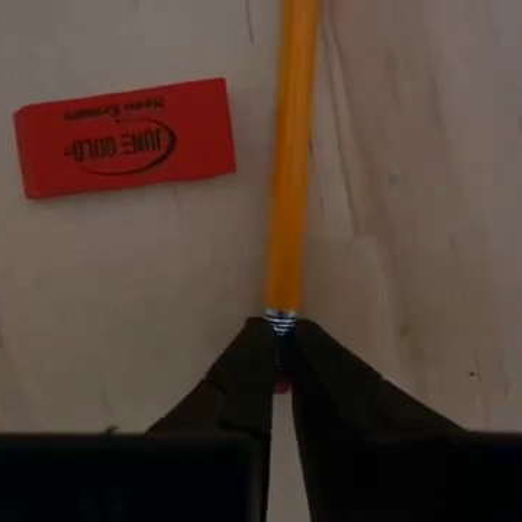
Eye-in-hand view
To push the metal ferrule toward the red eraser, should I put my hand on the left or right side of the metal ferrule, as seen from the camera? Right
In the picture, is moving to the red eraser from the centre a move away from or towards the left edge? Towards
